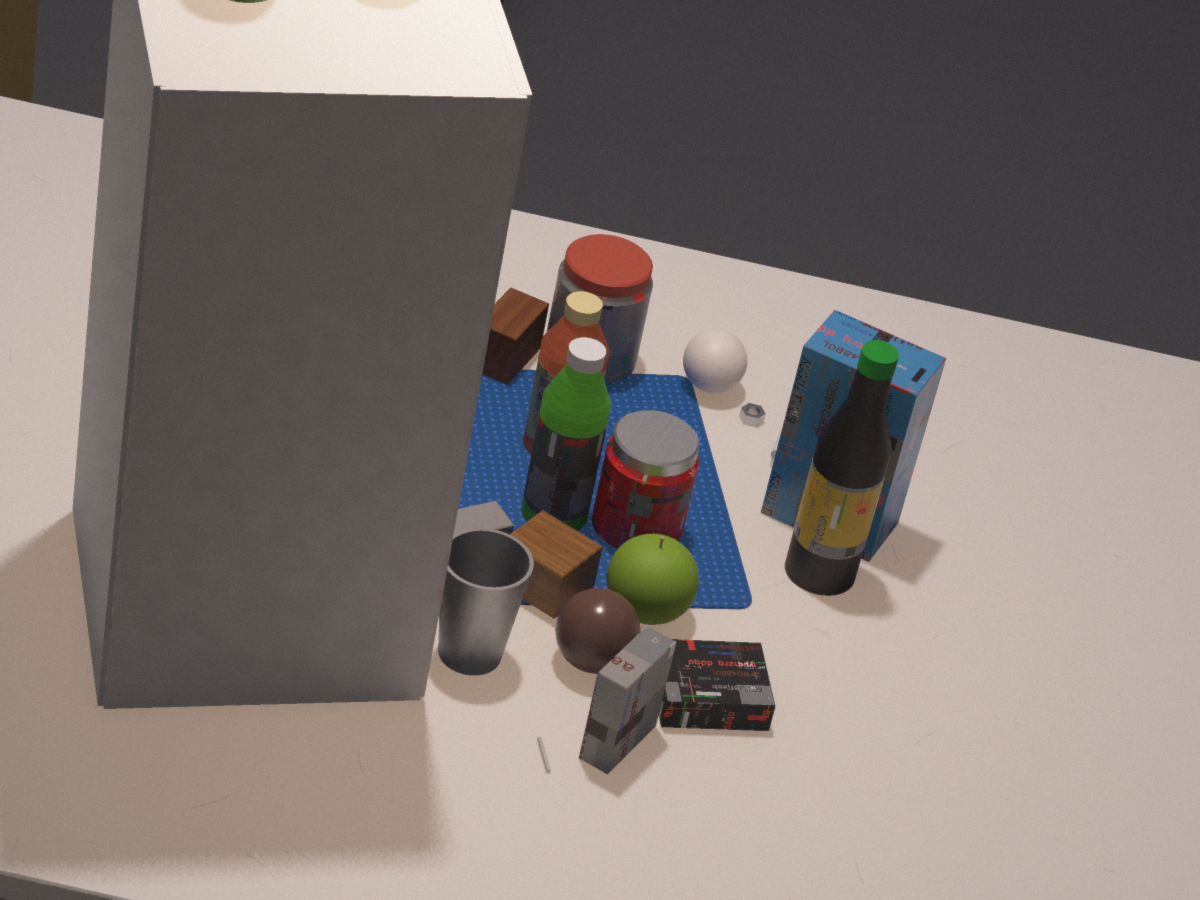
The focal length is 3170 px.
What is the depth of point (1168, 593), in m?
2.68
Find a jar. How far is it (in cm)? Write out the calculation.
Position in the image: (646, 478)
Edge pixels: (635, 536), (661, 412)
Size in pixels = √((661 − 635)² + (536 − 412)²) = 127 px
Real size ≈ 10.3 cm
Distance = focal length × real size / size in pixels = 3170 × 10.3 / 127 = 257.1 cm
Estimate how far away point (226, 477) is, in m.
2.25
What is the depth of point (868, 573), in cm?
263.9
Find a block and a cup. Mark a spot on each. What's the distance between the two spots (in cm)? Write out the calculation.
Block: at (557, 562), depth ≈ 250.8 cm
Cup: at (481, 598), depth ≈ 240.0 cm
Offset in the image plane ≈ 6.1 cm
Depth offset = 250.8 − 240.0 = 10.8 cm
Straight-line distance = √(offset in the image plane² + depth offset²) = √(6.1² + 10.8²) = 12.4 cm
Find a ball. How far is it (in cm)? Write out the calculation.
Position in the image: (595, 628)
Edge pixels: (563, 655), (623, 597)
Size in pixels = √((623 − 563)² + (655 − 597)²) = 83 px
Real size ≈ 6.4 cm
Distance = focal length × real size / size in pixels = 3170 × 6.4 / 83 = 244.4 cm
